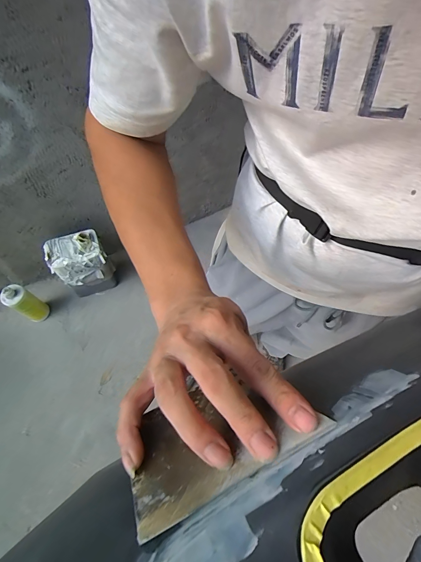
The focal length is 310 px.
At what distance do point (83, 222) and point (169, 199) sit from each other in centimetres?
94.9

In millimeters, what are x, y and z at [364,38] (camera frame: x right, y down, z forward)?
(88, -139, 176)

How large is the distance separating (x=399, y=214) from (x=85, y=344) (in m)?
1.176

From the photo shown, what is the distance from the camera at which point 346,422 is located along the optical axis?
173 mm

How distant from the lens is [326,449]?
165 mm

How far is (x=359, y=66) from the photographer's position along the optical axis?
0.623 ft

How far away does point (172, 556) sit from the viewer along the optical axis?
0.146 m

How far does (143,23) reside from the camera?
217 mm

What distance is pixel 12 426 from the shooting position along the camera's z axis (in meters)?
1.051

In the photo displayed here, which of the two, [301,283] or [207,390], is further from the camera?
[301,283]

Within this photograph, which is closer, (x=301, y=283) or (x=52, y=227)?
(x=301, y=283)

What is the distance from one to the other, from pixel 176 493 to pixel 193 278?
0.558ft

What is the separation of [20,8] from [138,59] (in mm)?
634

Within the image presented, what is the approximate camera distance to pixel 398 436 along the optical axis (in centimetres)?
16.5

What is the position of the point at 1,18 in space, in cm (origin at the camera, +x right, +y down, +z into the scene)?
(-43.0, -53.8, 63.3)

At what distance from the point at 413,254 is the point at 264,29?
0.268m

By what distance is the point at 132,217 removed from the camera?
31.5cm

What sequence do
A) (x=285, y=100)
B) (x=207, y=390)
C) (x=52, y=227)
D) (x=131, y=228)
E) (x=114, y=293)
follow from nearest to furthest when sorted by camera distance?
1. (x=207, y=390)
2. (x=285, y=100)
3. (x=131, y=228)
4. (x=52, y=227)
5. (x=114, y=293)

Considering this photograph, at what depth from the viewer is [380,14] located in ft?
0.541

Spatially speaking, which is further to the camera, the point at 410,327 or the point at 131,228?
the point at 131,228

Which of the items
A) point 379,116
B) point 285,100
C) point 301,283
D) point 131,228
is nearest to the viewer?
point 379,116

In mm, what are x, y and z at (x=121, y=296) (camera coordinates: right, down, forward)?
(-374, 64, 1289)

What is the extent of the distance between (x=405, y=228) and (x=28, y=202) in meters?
1.057
